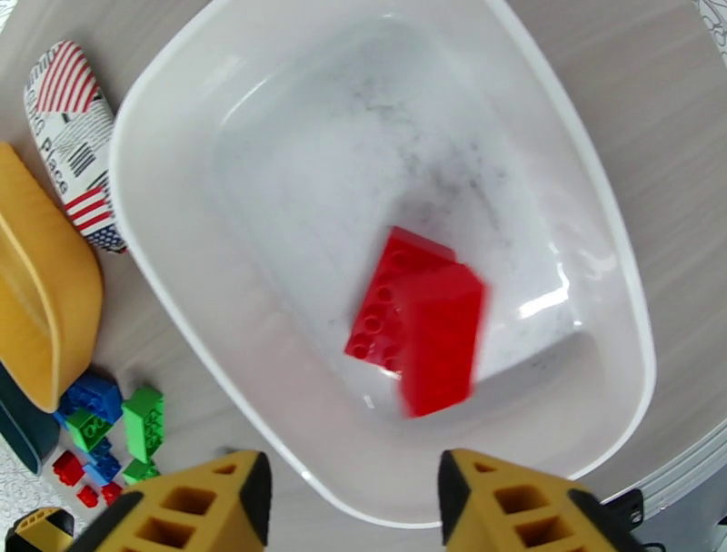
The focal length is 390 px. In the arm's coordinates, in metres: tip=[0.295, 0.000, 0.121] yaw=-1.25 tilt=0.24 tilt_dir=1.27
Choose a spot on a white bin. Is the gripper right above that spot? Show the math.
White bin: pixel (155, 263)
Spot straight below the gripper: (398, 351)
Error right in the picture ≈ -0.094 m
Error up in the picture ≈ 0.038 m
Picture right, in the arm's axes = (cos(yaw), sin(yaw)) = (cos(-1.25), sin(-1.25)) = (0.315, -0.949)
Picture up, in the arm's axes = (-sin(yaw), cos(yaw)) = (0.949, 0.315)
Move = error right × picture right + error up × picture up = -0.094 × (0.315, -0.949) + 0.038 × (0.949, 0.315) = (0.006, 0.101) m
Target = tip + move = (0.295, 0.000) + (0.006, 0.101) = (0.301, 0.101) m
Distance to move = √(0.006² + 0.101²) = 0.101 m
Lined up (within 0.02 m)? 0.101 ≥ 0.02, so no
